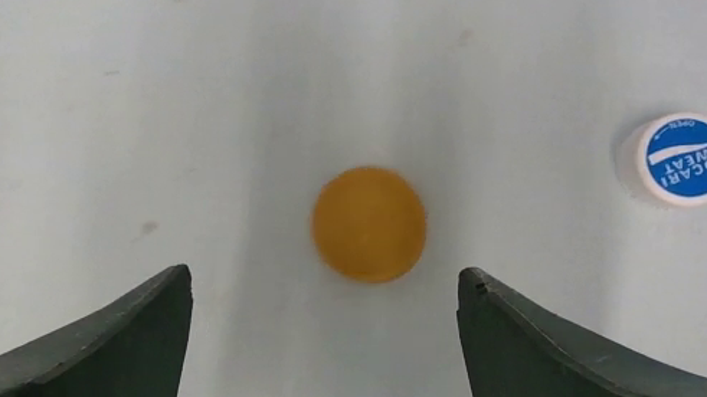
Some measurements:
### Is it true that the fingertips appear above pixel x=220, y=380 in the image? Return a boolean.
True.

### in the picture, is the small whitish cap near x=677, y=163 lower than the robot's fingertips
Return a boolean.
False.

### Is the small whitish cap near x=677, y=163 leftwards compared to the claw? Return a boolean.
false

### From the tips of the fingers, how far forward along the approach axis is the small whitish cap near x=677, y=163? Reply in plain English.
Along the tool axis, the small whitish cap near x=677, y=163 sits beyond the tool tip by 3.9 cm.

